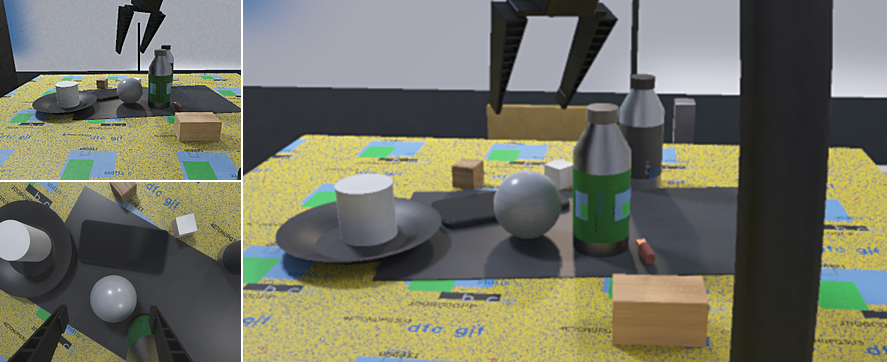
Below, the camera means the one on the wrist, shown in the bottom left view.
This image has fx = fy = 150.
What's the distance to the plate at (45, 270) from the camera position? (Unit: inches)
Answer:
Approx. 10.7 inches
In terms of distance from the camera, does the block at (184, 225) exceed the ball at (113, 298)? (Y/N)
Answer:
Y
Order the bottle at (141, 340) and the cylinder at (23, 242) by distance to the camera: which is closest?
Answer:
The bottle
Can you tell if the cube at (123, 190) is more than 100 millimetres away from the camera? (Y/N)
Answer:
Y
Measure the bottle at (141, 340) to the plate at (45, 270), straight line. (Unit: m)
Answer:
Approx. 0.202 metres
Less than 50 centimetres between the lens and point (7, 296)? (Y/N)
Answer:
Y
